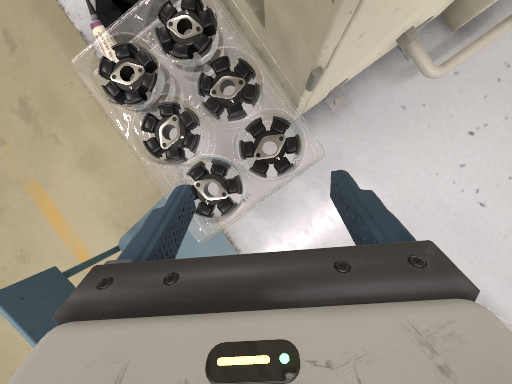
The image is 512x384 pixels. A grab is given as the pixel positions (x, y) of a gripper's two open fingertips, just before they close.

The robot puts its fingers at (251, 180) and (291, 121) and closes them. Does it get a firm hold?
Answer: Yes

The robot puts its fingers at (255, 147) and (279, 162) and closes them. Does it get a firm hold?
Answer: No

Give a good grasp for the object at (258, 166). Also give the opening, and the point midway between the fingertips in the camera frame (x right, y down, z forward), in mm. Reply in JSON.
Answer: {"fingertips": [[233, 150], [306, 149]], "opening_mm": 90, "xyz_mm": [17, -51, 292]}

